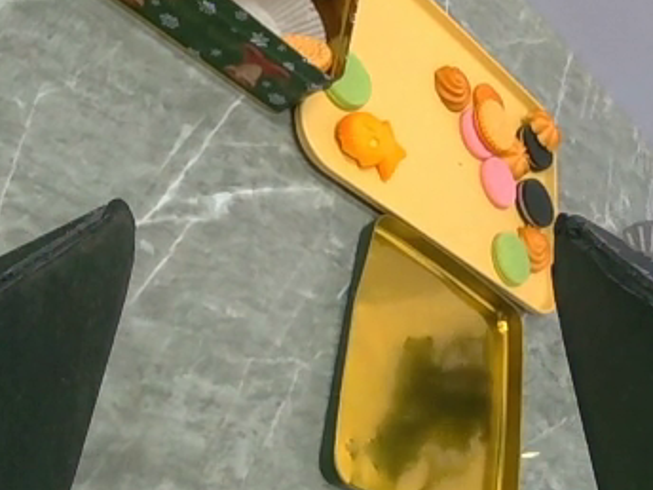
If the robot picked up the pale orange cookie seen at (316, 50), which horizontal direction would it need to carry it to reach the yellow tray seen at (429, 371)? Right.
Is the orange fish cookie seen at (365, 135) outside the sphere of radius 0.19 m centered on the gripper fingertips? Yes.
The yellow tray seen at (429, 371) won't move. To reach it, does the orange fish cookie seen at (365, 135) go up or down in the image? Down.
